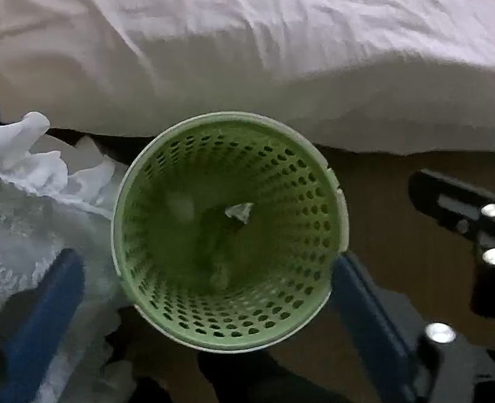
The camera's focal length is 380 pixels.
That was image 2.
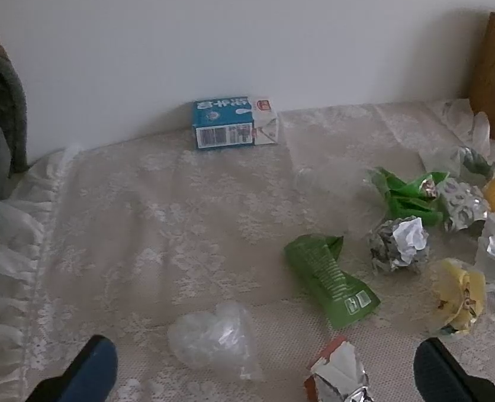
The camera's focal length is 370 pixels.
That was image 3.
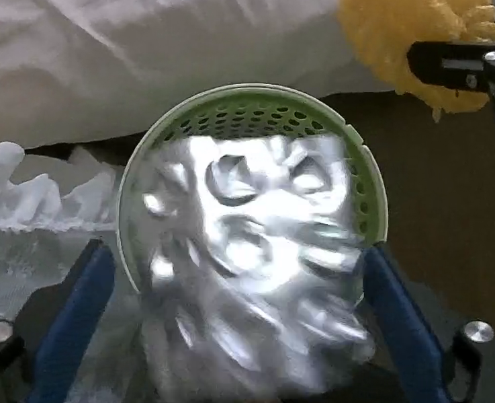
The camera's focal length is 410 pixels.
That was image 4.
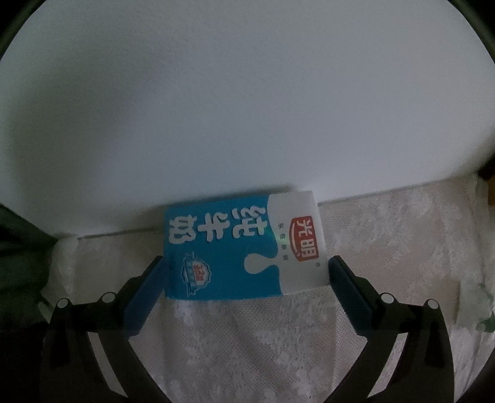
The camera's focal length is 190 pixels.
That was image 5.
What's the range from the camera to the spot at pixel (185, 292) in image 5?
4.0 inches
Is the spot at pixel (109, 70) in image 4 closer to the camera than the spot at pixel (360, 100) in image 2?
yes
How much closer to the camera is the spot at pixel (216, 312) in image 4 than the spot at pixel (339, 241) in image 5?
1.8 inches
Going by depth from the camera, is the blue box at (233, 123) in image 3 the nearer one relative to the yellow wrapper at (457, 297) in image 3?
no
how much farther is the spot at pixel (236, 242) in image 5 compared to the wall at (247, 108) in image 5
1.6 inches
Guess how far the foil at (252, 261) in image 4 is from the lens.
3.8 inches
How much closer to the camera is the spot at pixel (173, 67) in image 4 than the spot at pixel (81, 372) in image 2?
5.2 inches
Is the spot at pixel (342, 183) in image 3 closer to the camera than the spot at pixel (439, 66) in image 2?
yes
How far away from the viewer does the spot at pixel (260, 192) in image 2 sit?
24.5 inches
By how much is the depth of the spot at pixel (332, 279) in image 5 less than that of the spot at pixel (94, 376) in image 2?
20.4 inches
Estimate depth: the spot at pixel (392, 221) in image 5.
5.4 inches
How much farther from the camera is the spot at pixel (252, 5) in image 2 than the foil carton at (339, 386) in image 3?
9.0 inches
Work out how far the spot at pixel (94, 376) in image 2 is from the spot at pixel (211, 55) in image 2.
23.6 inches
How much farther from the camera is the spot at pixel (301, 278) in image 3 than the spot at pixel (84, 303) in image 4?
8.8 inches
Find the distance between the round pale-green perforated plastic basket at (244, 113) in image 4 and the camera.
17.2 inches
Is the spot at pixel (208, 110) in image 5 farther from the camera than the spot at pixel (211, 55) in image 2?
no
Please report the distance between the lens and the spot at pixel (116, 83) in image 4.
17.0 inches
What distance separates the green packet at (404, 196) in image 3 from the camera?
13.8 inches
